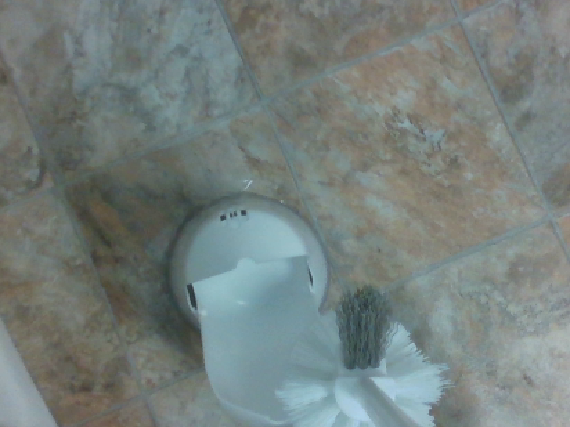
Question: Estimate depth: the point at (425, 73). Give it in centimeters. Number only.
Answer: 76.5

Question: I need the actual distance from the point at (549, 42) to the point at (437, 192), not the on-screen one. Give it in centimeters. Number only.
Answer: 17.5

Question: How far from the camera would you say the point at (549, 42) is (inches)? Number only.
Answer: 30.4

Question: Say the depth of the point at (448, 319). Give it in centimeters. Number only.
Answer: 75.3

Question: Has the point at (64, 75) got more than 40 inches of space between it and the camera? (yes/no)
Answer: No

